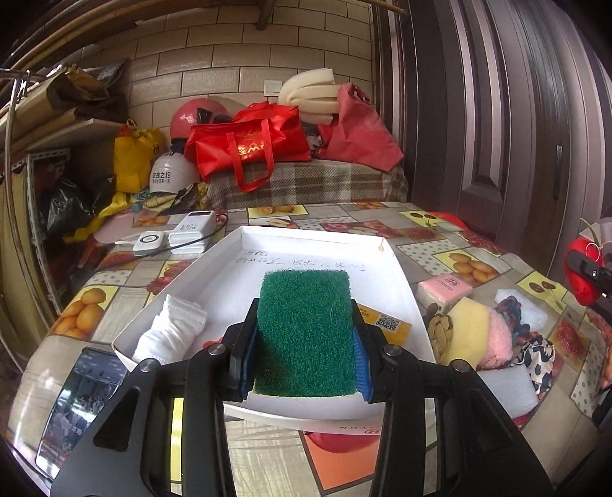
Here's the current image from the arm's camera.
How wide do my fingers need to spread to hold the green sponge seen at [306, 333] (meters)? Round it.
0.04 m
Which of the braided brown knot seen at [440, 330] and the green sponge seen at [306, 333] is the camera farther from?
the braided brown knot
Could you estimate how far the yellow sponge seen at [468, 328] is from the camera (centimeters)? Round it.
16 cm
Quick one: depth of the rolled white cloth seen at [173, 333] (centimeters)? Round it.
17 cm
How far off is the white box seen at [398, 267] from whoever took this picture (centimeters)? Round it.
28 cm
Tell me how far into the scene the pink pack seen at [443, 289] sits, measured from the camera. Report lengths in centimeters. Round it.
25 cm
